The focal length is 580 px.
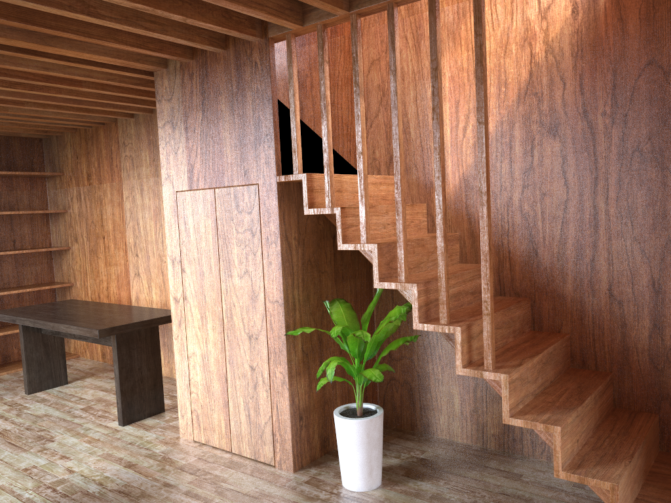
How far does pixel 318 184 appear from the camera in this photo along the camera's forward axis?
2957mm

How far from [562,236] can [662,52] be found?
95cm

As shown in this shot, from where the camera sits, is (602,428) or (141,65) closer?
(602,428)

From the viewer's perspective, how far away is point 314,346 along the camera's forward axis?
3266mm

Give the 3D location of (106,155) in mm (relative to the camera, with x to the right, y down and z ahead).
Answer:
(-2233, -930, 5439)

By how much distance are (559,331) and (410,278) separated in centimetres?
90

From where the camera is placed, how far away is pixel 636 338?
2803mm

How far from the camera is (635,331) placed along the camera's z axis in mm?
2802

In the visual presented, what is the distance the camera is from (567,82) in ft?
9.48

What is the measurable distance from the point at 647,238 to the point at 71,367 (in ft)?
17.0

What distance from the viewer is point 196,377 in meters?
3.57

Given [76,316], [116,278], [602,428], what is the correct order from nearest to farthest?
1. [602,428]
2. [76,316]
3. [116,278]

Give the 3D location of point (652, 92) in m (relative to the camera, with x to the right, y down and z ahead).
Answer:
(1.41, -0.75, 2.67)

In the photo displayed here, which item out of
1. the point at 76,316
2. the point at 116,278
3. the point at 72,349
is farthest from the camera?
the point at 72,349

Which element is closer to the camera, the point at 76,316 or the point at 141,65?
the point at 141,65

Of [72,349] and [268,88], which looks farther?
[72,349]

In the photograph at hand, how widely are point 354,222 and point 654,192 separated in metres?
1.41

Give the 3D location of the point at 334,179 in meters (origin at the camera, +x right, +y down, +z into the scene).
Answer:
(-0.06, -0.40, 3.06)

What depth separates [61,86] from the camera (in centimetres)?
380

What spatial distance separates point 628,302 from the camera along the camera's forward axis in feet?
9.22

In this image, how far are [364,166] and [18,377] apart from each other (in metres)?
4.38

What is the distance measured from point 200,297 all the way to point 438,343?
1.45 m

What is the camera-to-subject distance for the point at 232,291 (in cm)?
329
